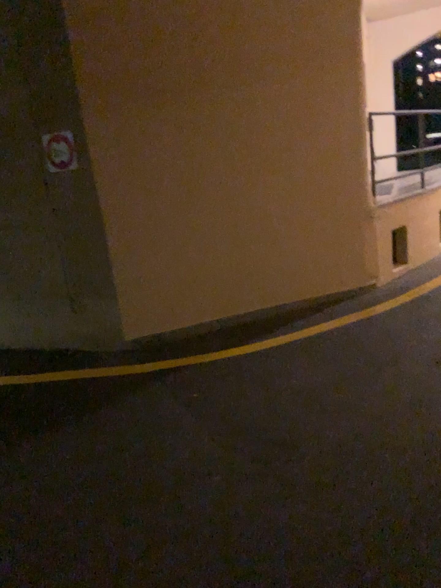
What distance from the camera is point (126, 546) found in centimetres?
205

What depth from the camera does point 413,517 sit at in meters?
1.96

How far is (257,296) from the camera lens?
15.6 feet

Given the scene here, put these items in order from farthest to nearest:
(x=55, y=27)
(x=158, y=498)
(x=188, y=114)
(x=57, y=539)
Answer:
1. (x=188, y=114)
2. (x=55, y=27)
3. (x=158, y=498)
4. (x=57, y=539)

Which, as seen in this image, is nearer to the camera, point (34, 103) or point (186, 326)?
point (34, 103)

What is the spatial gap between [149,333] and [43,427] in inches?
55.5

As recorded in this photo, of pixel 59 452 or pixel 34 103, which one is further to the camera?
pixel 34 103

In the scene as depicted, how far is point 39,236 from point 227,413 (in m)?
2.34

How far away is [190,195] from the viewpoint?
430 cm

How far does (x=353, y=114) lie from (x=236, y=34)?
148 cm

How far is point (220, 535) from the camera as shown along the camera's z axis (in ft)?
6.66

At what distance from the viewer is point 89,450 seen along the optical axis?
9.18ft

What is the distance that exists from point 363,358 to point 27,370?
274cm

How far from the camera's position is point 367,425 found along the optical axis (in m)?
2.65

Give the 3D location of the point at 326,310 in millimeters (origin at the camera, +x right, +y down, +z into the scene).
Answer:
(1017, 215, 4629)

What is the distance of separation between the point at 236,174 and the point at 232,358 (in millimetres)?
1709

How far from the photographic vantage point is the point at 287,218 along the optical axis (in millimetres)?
4746

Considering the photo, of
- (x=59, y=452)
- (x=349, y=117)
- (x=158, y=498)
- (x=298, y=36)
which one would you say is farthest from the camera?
(x=349, y=117)

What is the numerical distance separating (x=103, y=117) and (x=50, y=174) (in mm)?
633

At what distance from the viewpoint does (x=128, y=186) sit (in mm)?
4047

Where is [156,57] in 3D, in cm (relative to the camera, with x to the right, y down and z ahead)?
(-51, -187, 395)

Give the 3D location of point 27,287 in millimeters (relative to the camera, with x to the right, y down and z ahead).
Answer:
(-1738, -4, 4398)

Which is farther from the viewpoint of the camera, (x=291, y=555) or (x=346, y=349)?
(x=346, y=349)
